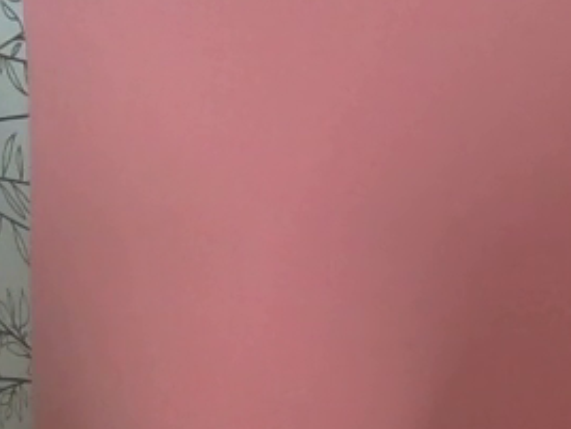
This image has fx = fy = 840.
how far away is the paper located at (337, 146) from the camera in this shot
10 cm
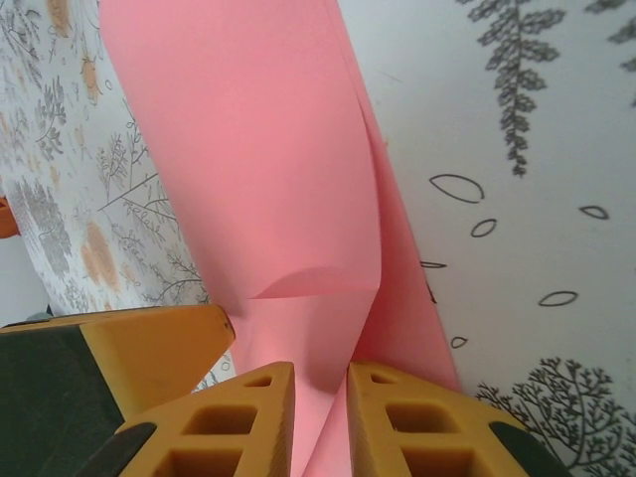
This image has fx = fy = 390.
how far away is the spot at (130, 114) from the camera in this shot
15 cm
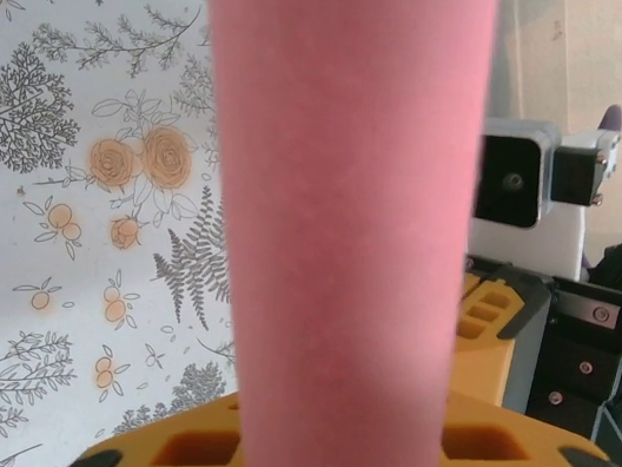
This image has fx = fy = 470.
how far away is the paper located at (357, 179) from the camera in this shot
4 cm
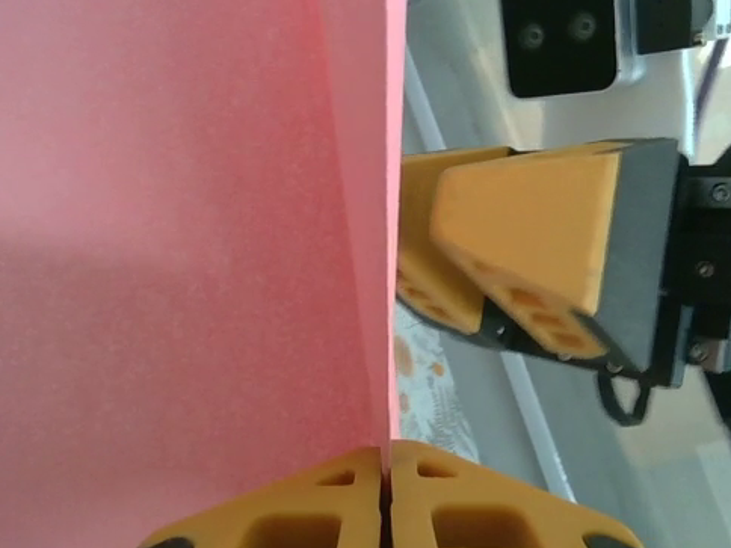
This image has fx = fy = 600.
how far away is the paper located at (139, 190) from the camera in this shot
13 cm
